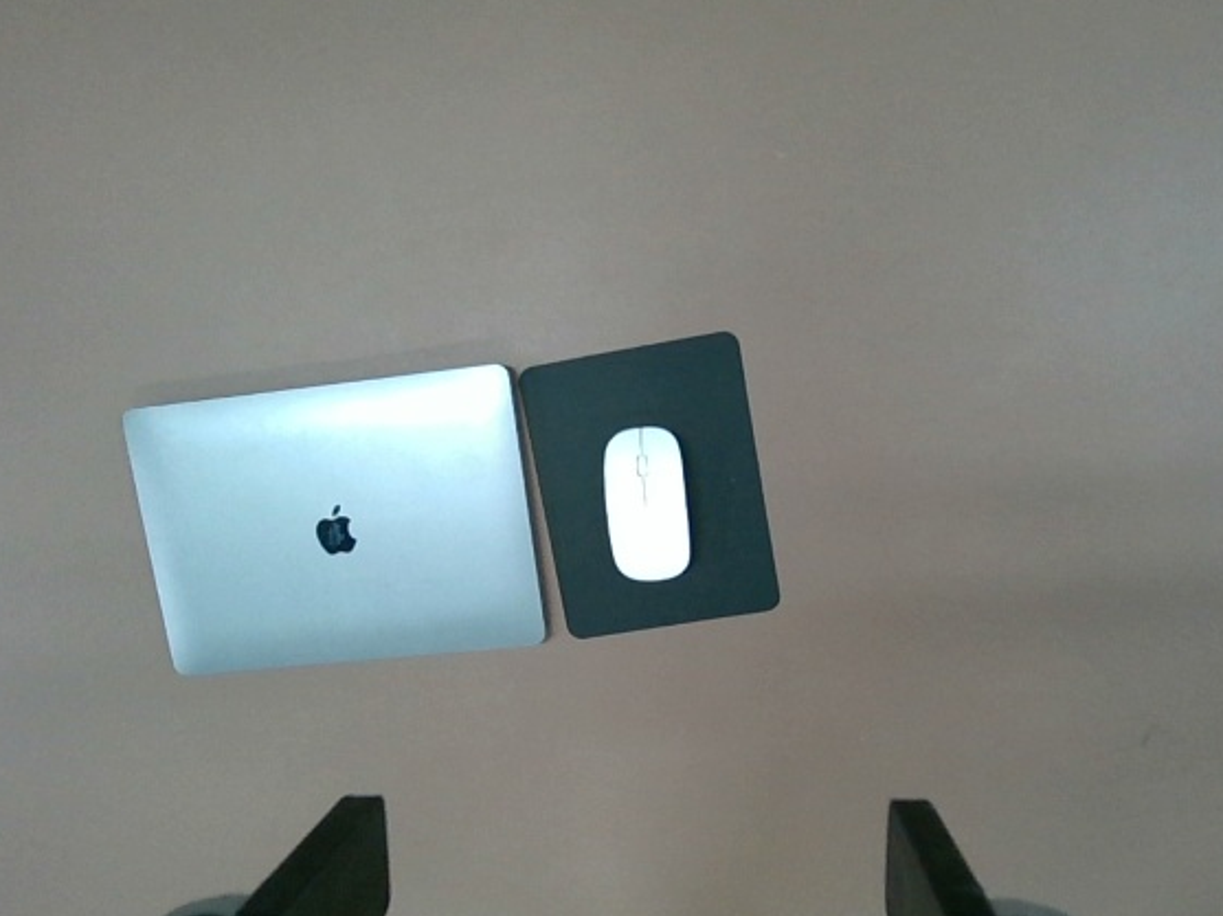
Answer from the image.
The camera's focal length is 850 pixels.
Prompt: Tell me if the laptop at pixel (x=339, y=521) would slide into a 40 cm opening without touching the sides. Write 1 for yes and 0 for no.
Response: 1

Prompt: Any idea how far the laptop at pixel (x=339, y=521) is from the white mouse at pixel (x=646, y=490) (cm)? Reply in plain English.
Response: Straight-line distance, the laptop at pixel (x=339, y=521) to the white mouse at pixel (x=646, y=490): 23.8 cm.

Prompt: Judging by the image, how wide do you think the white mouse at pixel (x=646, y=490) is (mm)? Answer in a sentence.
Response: A grasp on the white mouse at pixel (x=646, y=490) requires a jaw opening of about 57 mm.

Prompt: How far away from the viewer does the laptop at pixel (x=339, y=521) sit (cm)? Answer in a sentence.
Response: The laptop at pixel (x=339, y=521) sits 64.2 cm from the camera.

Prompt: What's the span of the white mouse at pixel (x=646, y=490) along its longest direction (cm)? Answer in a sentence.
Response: The longest side of the white mouse at pixel (x=646, y=490) is approximately 11.1 cm.

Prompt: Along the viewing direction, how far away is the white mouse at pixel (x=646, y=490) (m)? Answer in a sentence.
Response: Seen from the camera, the white mouse at pixel (x=646, y=490) lies at a depth of 0.609 m.

